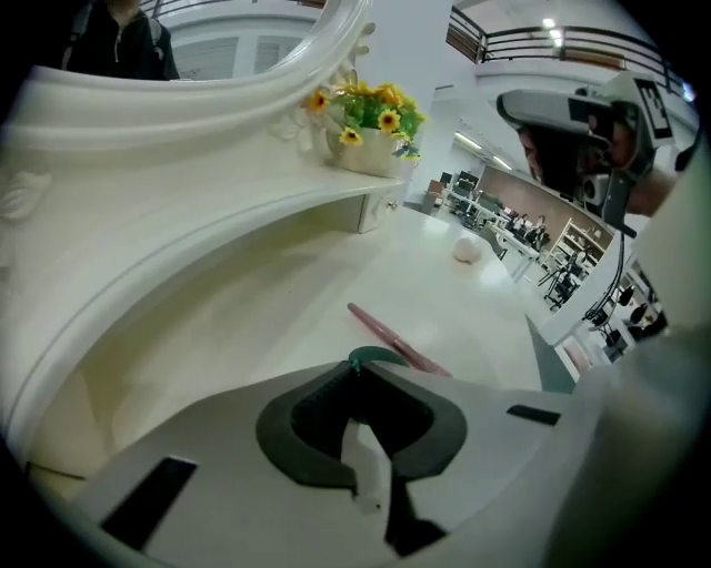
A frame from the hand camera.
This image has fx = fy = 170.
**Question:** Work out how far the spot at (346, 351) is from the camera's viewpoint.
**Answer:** In camera coordinates, the spot at (346, 351) has a depth of 12.7 cm.

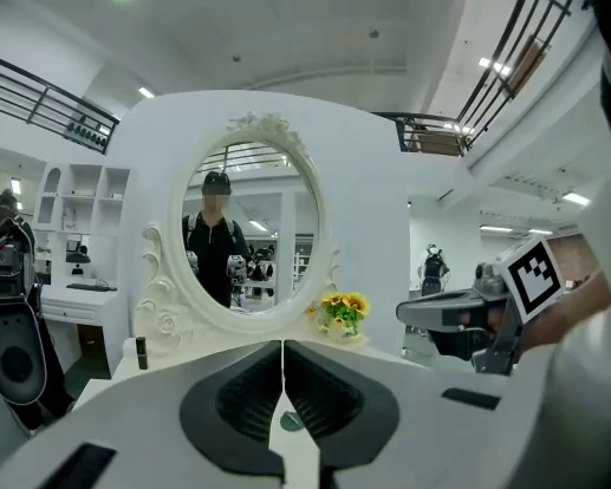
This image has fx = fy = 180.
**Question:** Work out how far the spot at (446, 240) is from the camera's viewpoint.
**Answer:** In camera coordinates, the spot at (446, 240) has a depth of 351.1 cm.

